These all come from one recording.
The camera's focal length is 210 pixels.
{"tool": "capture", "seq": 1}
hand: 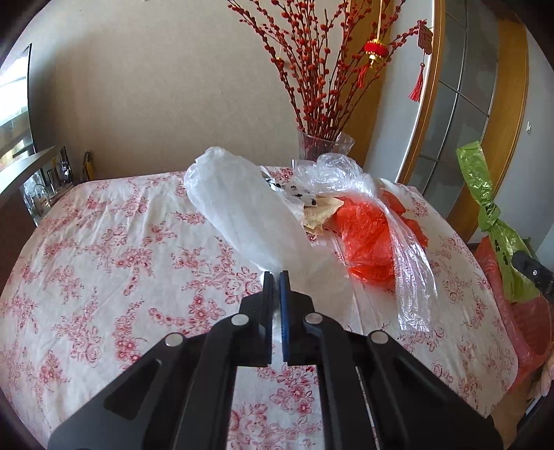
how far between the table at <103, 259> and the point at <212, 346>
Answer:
The distance is about 19.1 centimeters.
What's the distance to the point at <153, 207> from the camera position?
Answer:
23.0 centimeters or so.
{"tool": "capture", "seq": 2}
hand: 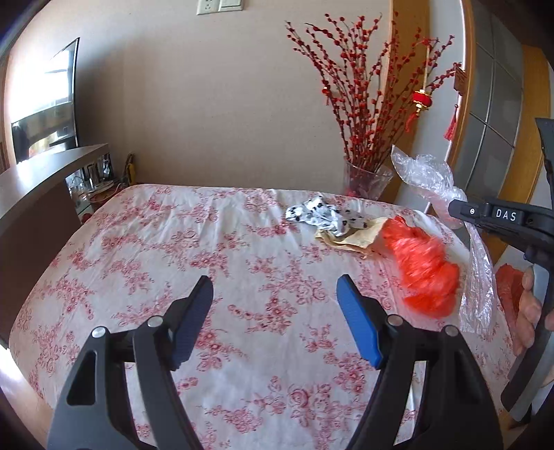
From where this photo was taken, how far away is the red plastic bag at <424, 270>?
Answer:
Maybe 18.7 centimeters.
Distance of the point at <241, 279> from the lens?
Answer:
Roughly 21.2 centimeters from the viewpoint.
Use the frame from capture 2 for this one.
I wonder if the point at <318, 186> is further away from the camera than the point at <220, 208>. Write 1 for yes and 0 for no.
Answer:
1
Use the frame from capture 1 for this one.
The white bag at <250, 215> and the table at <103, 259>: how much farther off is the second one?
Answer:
That's about 3.9 centimeters.
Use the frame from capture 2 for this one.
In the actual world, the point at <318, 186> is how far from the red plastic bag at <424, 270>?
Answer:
Close to 65.2 centimeters.
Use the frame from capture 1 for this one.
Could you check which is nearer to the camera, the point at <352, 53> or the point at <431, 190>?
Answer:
the point at <352, 53>
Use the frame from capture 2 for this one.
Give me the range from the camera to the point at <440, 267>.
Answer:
Approximately 18.0 centimeters.
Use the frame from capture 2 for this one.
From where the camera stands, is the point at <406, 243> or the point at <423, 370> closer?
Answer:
The point at <423, 370> is the nearer one.
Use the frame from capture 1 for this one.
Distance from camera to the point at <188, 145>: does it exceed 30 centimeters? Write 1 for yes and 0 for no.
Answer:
1
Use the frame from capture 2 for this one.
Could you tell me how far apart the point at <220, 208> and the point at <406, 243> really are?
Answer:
My estimate is 25.2 centimeters.
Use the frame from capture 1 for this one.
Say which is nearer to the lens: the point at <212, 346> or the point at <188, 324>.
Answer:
Pretty sure it's the point at <212, 346>.
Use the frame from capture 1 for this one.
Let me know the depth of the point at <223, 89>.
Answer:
I'd say 56.7 centimeters.
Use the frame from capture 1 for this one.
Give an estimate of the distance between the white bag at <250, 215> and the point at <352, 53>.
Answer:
About 69.5 centimeters.
